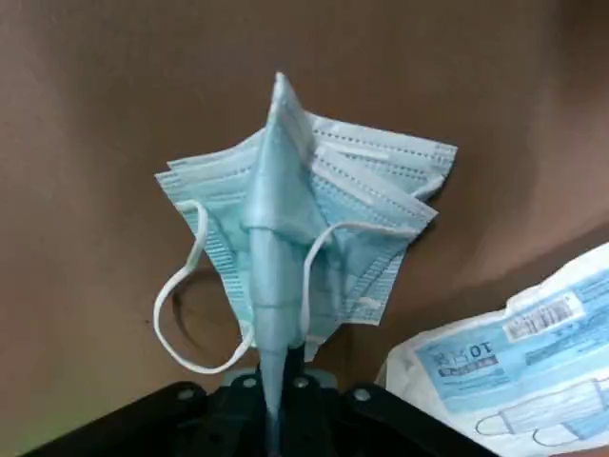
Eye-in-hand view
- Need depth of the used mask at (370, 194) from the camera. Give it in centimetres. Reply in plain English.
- Close to 14.1 cm.
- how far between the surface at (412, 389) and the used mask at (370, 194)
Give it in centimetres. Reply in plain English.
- Just about 9.3 cm.
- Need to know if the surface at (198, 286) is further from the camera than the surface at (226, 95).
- yes
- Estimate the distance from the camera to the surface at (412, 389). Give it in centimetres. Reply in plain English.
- I'd say 16.7 cm.
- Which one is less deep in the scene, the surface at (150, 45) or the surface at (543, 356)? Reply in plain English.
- It looks like the surface at (150, 45) is nearer.
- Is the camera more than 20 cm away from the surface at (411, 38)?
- no
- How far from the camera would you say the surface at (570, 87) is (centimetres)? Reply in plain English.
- Somewhere near 13.1 cm.
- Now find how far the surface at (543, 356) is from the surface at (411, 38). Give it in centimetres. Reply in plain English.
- Straight line: 14.4 cm.
